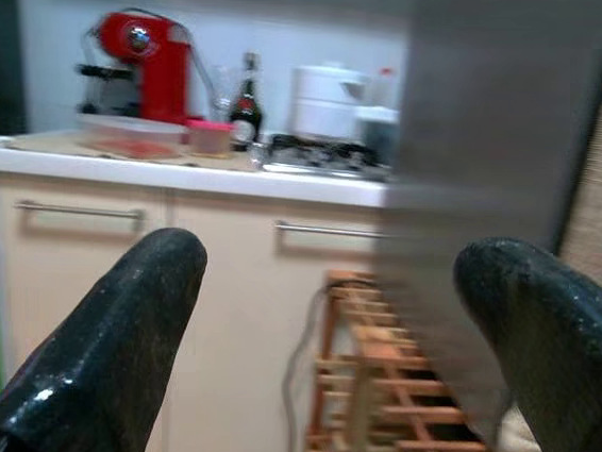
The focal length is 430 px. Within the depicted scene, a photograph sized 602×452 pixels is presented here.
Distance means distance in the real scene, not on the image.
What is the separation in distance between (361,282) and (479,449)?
1.286ft

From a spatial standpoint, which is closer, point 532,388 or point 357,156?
point 532,388

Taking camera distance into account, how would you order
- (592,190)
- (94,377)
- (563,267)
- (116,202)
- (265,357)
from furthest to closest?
(265,357), (116,202), (592,190), (563,267), (94,377)

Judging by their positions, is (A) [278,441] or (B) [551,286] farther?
(A) [278,441]

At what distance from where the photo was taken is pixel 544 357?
75mm

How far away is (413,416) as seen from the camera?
17.53 inches

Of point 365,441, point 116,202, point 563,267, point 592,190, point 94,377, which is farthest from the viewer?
point 116,202

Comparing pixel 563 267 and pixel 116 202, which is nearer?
pixel 563 267

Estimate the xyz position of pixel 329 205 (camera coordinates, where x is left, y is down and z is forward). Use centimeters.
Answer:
(-4.9, -3.5, 75.1)

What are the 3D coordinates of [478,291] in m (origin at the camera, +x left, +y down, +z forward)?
(-0.039, 0.015, 0.094)

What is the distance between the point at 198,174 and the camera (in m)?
0.704

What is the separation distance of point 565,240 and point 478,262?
0.920ft

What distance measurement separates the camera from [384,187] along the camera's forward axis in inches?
29.90

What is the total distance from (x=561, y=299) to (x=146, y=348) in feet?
0.227

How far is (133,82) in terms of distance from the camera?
1041mm

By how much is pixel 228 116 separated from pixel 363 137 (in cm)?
35.1

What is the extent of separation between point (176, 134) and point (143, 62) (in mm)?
323

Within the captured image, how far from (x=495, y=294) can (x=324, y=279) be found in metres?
0.706

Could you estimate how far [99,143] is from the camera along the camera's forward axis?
2.479ft

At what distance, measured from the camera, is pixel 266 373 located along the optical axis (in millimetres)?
828

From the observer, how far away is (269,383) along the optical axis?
0.836 meters

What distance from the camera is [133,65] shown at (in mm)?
990

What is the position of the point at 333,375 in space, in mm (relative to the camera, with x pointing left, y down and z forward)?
(-62, 289, 817)
